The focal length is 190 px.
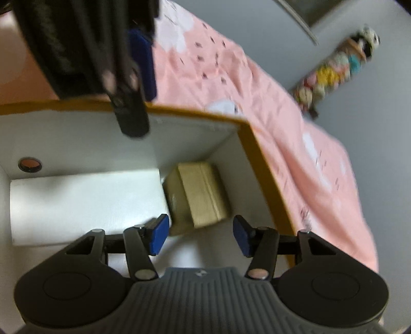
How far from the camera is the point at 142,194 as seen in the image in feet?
0.56

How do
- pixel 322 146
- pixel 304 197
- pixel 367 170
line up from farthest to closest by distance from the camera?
1. pixel 367 170
2. pixel 322 146
3. pixel 304 197

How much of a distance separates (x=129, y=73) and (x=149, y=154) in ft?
0.32

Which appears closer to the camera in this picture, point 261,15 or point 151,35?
point 151,35

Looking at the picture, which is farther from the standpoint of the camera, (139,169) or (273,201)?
(139,169)

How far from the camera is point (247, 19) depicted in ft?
3.12

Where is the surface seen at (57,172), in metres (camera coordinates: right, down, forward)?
(-0.125, 0.000, 0.131)

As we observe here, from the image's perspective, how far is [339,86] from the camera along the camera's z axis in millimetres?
1352

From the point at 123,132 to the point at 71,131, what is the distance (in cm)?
3.8

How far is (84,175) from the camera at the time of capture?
14.9 centimetres

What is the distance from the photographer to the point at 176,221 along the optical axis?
17.2 cm

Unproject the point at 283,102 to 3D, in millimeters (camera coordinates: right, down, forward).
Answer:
(182, -161, 393)

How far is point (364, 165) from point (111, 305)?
1.84 metres

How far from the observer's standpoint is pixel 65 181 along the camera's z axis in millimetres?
137

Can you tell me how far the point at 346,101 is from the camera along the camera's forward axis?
1319 millimetres

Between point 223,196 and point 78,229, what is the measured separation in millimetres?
131

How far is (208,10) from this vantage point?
867 millimetres

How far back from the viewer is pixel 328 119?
1509 millimetres

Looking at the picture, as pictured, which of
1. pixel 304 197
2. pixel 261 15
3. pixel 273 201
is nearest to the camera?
pixel 273 201

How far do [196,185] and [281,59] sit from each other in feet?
5.31

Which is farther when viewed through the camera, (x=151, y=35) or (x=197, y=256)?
(x=197, y=256)

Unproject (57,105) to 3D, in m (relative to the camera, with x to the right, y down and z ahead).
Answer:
(-0.079, -0.037, 0.078)

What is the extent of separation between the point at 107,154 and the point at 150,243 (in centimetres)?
8.2
